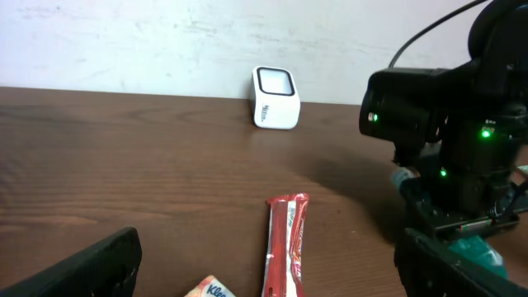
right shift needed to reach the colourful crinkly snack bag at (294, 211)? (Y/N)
Y

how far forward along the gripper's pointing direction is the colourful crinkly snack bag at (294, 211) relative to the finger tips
about 182 mm

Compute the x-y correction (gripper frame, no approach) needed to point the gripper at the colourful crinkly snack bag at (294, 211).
34 mm to the right and 134 mm down

